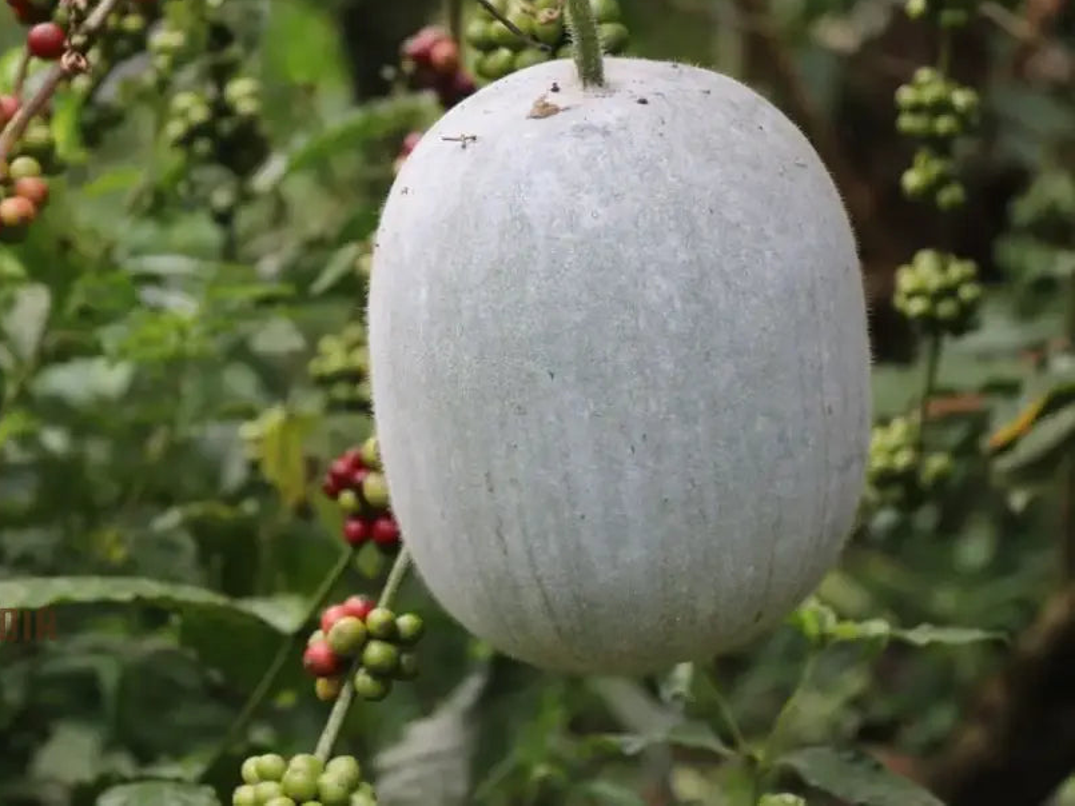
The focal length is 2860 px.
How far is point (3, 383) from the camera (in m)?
1.324
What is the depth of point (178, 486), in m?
1.433
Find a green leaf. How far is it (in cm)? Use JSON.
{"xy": [195, 606], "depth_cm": 113.8}
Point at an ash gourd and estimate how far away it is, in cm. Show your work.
Position in the image: (618, 363)
Edges: (608, 59), (634, 667)
Apparent size = sqrt((634 - 608)**2 + (667 - 59)**2) = 609 px
Physical size ~ 20.4 cm
Distance from the camera = focal length * physical size / apparent size = 2860 * 20.4 / 609 = 95.8 cm
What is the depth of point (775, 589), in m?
0.982
